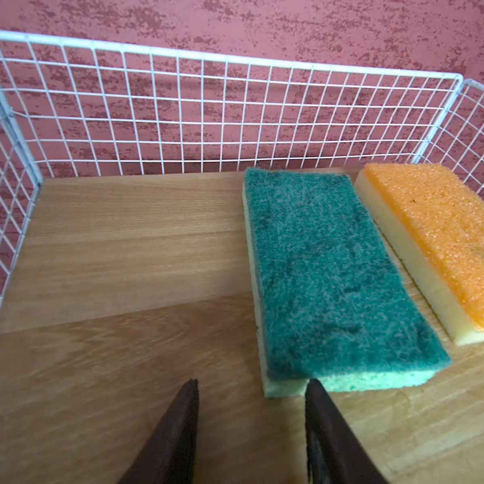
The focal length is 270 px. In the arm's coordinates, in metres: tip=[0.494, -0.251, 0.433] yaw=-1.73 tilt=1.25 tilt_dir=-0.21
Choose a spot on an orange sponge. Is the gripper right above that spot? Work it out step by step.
Orange sponge: at (471, 247)
Spot straight below the gripper: (245, 407)
Error right in the picture ≈ 0.122 m
Error up in the picture ≈ 0.071 m
Picture right, in the arm's axes = (cos(yaw), sin(yaw)) = (cos(-1.73), sin(-1.73)) = (-0.159, -0.987)
Picture up, in the arm's axes = (-sin(yaw), cos(yaw)) = (0.987, -0.159)
Move = error right × picture right + error up × picture up = 0.122 × (-0.159, -0.987) + 0.071 × (0.987, -0.159) = (0.051, -0.132) m
New position = tip + move = (0.494, -0.251) + (0.051, -0.132) = (0.545, -0.383) m
Distance to move = √(0.051² + (-0.132)²) = 0.142 m
Lined up (within 0.02 m)? 0.142 ≥ 0.02, so no
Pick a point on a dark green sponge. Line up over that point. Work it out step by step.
Dark green sponge: at (325, 276)
Spot straight below the gripper: (245, 407)
Error right in the picture ≈ 0.032 m
Error up in the picture ≈ 0.044 m
Picture right, in the arm's axes = (cos(yaw), sin(yaw)) = (cos(-1.73), sin(-1.73)) = (-0.159, -0.987)
Picture up, in the arm's axes = (-sin(yaw), cos(yaw)) = (0.987, -0.159)
Move = error right × picture right + error up × picture up = 0.032 × (-0.159, -0.987) + 0.044 × (0.987, -0.159) = (0.038, -0.039) m
New position = tip + move = (0.494, -0.251) + (0.038, -0.039) = (0.532, -0.290) m
Distance to move = √(0.038² + (-0.039)²) = 0.054 m
Lined up to begin with (within 0.02 m)? 0.054 ≥ 0.02, so no
